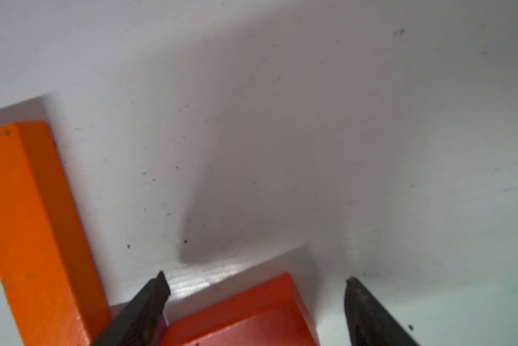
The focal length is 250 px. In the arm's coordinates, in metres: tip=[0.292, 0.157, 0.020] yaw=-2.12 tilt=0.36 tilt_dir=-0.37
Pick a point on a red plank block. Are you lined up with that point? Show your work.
Red plank block: pixel (239, 328)
Going straight down, the gripper lands at: (251, 272)
Error right in the picture ~ -0.004 m
Error up in the picture ~ -0.014 m
Picture right, in the arm's axes = (cos(yaw), sin(yaw)) = (cos(-2.12), sin(-2.12)) = (-0.522, -0.853)
Picture up, in the arm's axes = (-sin(yaw), cos(yaw)) = (0.853, -0.522)
Move = error right * picture right + error up * picture up = -0.004 * (-0.522, -0.853) + (-0.014) * (0.853, -0.522) = (-0.010, 0.011) m
New position = tip + move = (0.292, 0.157) + (-0.010, 0.011) = (0.282, 0.168) m
Distance to move = sqrt((-0.010)**2 + 0.011**2) = 0.015 m
Lined up (within 0.02 m)? 0.015 < 0.02, so yes
